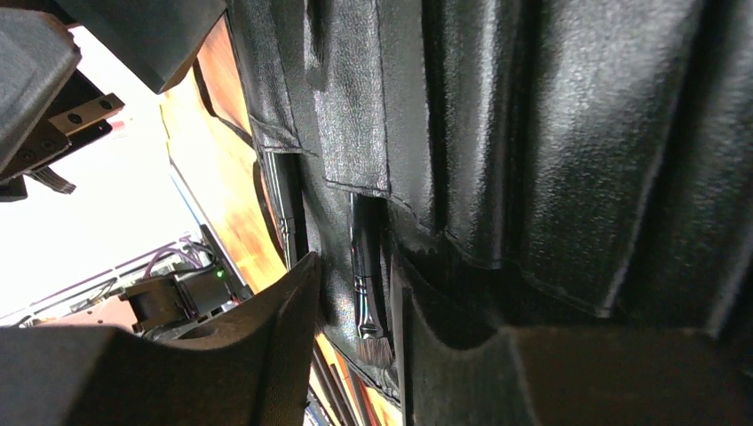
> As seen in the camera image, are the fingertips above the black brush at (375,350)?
Yes
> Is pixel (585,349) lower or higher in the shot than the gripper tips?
Lower
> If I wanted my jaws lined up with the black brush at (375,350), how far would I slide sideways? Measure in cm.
Right: 0.7 cm
